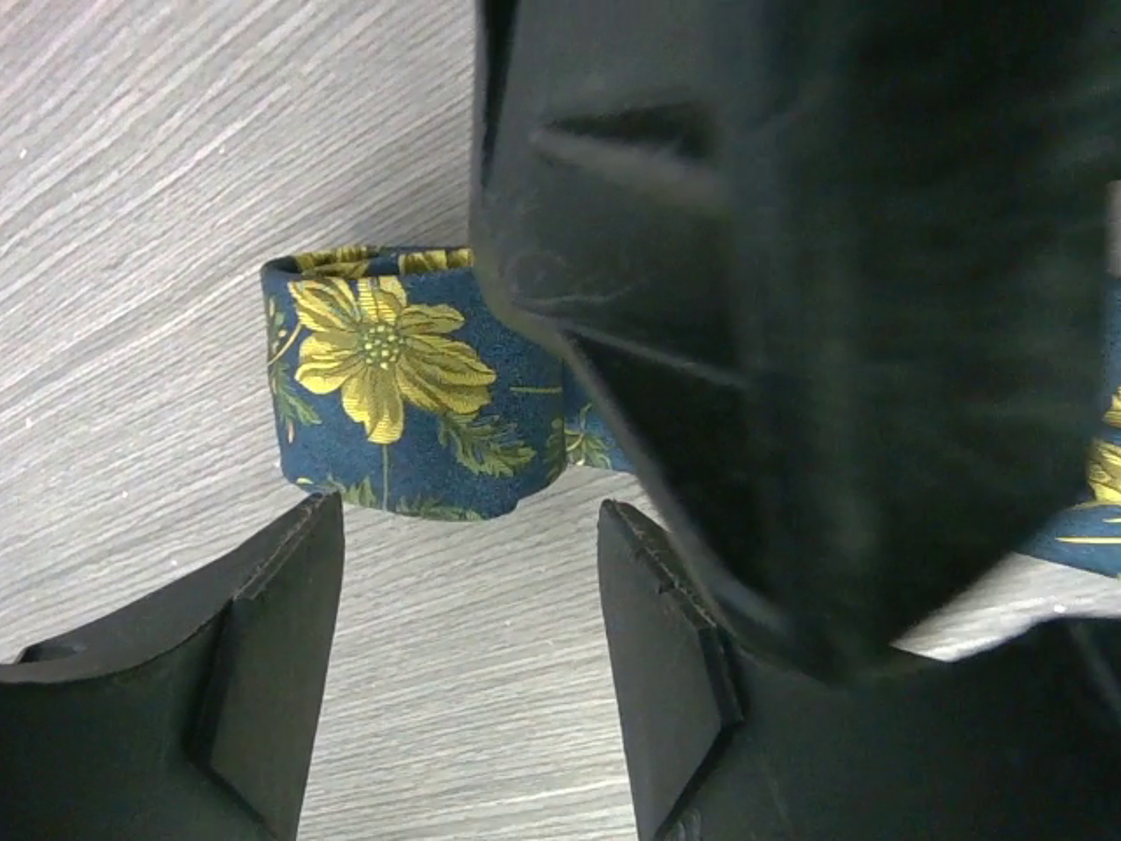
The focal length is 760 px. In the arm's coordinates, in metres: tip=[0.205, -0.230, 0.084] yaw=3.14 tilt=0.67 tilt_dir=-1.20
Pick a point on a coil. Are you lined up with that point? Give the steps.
Coil: at (412, 395)
Spot straight below the gripper: (480, 499)
Offset right in the image ≈ -0.012 m
Offset up in the image ≈ 0.022 m
Image right, in the arm's axes = (cos(yaw), sin(yaw)) = (cos(3.14), sin(3.14)) = (-1.000, 0.002)
Image up, in the arm's axes = (-sin(yaw), cos(yaw)) = (-0.002, -1.000)
Move = offset right × image right + offset up × image up = -0.012 × (-1.000, 0.002) + 0.022 × (-0.002, -1.000) = (0.012, -0.022) m
Target = tip + move = (0.205, -0.230) + (0.012, -0.022) = (0.217, -0.252) m
Length of the move = √(0.012² + (-0.022)²) = 0.025 m
Lined up (within 0.02 m)? 0.025 ≥ 0.02, so no
